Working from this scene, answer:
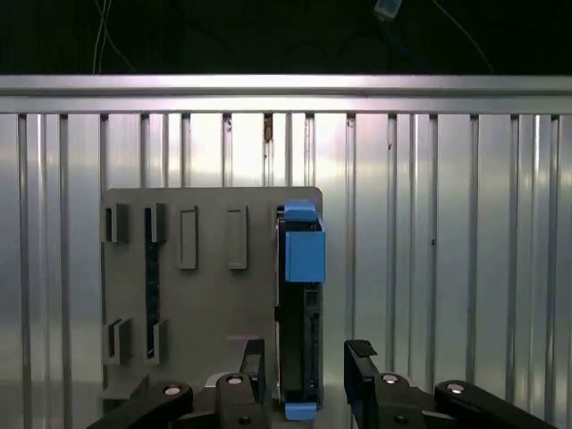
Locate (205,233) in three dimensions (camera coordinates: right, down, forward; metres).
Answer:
(-0.074, 0.014, 0.333)

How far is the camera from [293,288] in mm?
188

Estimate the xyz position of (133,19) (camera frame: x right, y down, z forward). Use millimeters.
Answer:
(-495, -657, 1157)

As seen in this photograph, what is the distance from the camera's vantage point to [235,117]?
0.34 m

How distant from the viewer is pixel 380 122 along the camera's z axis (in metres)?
0.34

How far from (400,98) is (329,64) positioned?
2.975 ft

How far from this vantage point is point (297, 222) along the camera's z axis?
18.4 cm

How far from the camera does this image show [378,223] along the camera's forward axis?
1.131 feet

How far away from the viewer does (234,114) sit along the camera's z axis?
1.122 feet

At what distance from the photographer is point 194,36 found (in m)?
1.16

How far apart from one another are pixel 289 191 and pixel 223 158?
72 mm

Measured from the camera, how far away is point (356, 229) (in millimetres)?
345

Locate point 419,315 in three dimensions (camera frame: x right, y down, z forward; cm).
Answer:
(13.3, 9.6, 34.7)

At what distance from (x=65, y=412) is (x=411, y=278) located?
1.209 ft

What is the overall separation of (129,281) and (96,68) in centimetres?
109.5

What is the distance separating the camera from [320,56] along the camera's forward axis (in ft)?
3.81

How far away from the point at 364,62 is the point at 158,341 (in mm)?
1118

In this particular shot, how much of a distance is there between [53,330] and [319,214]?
287mm
